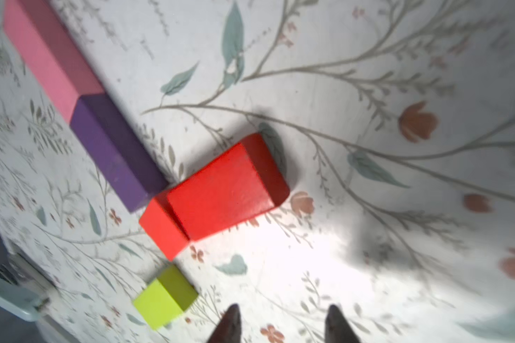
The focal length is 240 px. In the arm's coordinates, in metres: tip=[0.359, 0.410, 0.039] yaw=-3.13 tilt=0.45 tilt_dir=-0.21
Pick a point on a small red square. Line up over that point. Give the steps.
Small red square: at (163, 228)
Where the gripper would land: (310, 273)
Error right in the image ~ -0.082 m
Error up in the image ~ 0.011 m
Image right, in the arm's axes = (cos(yaw), sin(yaw)) = (cos(-3.13), sin(-3.13)) = (-1.000, -0.012)
Image up, in the arm's axes = (-sin(yaw), cos(yaw)) = (0.012, -1.000)
Move = error right * image right + error up * image up = -0.082 * (-1.000, -0.012) + 0.011 * (0.012, -1.000) = (0.082, -0.010) m
New position = tip + move = (0.359, 0.410) + (0.082, -0.010) = (0.441, 0.400) m
Length of the move = sqrt(0.082**2 + (-0.010)**2) = 0.083 m
Lined up before moving (within 0.02 m)? 0.083 >= 0.02, so no
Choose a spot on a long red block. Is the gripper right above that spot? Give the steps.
Long red block: at (225, 184)
Where the gripper would land: (310, 273)
Error right in the image ~ -0.034 m
Error up in the image ~ 0.044 m
Image right, in the arm's axes = (cos(yaw), sin(yaw)) = (cos(-3.13), sin(-3.13)) = (-1.000, -0.012)
Image up, in the arm's axes = (-sin(yaw), cos(yaw)) = (0.012, -1.000)
Move = error right * image right + error up * image up = -0.034 * (-1.000, -0.012) + 0.044 * (0.012, -1.000) = (0.035, -0.044) m
New position = tip + move = (0.359, 0.410) + (0.035, -0.044) = (0.394, 0.366) m
Length of the move = sqrt(0.035**2 + (-0.044)**2) = 0.056 m
Lined up (within 0.02 m)? 0.056 >= 0.02, so no
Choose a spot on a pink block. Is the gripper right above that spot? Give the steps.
Pink block: at (49, 49)
Where the gripper would land: (310, 273)
Error right in the image ~ -0.141 m
Error up in the image ~ 0.097 m
Image right, in the arm's axes = (cos(yaw), sin(yaw)) = (cos(-3.13), sin(-3.13)) = (-1.000, -0.012)
Image up, in the arm's axes = (-sin(yaw), cos(yaw)) = (0.012, -1.000)
Move = error right * image right + error up * image up = -0.141 * (-1.000, -0.012) + 0.097 * (0.012, -1.000) = (0.142, -0.095) m
New position = tip + move = (0.359, 0.410) + (0.142, -0.095) = (0.501, 0.315) m
Length of the move = sqrt(0.142**2 + (-0.095)**2) = 0.171 m
Lined up (within 0.02 m)? 0.171 >= 0.02, so no
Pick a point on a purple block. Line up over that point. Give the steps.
Purple block: at (115, 151)
Where the gripper would land: (310, 273)
Error right in the image ~ -0.107 m
Error up in the image ~ 0.049 m
Image right, in the arm's axes = (cos(yaw), sin(yaw)) = (cos(-3.13), sin(-3.13)) = (-1.000, -0.012)
Image up, in the arm's axes = (-sin(yaw), cos(yaw)) = (0.012, -1.000)
Move = error right * image right + error up * image up = -0.107 * (-1.000, -0.012) + 0.049 * (0.012, -1.000) = (0.108, -0.048) m
New position = tip + move = (0.359, 0.410) + (0.108, -0.048) = (0.467, 0.362) m
Length of the move = sqrt(0.108**2 + (-0.048)**2) = 0.118 m
Lined up before moving (within 0.02 m)? 0.118 >= 0.02, so no
